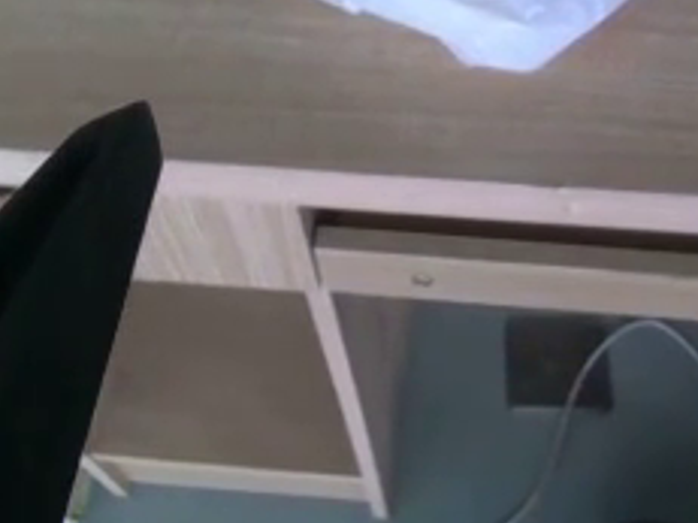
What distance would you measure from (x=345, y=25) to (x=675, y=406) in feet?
2.417

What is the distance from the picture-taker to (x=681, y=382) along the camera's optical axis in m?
1.054

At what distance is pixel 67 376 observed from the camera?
10.9 centimetres

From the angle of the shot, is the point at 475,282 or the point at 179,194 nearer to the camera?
the point at 179,194

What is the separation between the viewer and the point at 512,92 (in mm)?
414

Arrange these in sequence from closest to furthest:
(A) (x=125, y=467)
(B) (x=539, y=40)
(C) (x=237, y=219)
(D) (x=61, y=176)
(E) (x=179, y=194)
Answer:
1. (D) (x=61, y=176)
2. (B) (x=539, y=40)
3. (E) (x=179, y=194)
4. (C) (x=237, y=219)
5. (A) (x=125, y=467)

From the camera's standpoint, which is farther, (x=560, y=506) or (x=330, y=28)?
(x=560, y=506)

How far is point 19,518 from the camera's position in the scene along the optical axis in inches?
3.92

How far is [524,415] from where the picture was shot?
105.5 cm

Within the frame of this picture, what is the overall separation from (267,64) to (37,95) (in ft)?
0.315

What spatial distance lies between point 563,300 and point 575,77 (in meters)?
0.135

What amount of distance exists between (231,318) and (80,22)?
1.924ft

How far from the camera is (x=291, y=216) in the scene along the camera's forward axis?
1.533 ft

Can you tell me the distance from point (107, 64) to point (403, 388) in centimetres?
69.8

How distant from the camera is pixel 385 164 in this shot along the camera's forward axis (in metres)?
0.401

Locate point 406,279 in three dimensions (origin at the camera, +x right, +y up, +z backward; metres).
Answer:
(0.028, -0.009, -0.514)

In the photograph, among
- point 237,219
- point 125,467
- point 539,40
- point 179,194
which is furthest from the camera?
point 125,467

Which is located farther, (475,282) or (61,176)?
(475,282)

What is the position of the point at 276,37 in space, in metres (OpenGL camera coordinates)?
(-0.032, 0.097, -0.438)

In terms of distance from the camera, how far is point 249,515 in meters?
1.034

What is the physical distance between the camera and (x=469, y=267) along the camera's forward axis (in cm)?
49.1

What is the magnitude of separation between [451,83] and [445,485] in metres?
0.681

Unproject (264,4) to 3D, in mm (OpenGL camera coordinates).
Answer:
(-38, 114, -449)
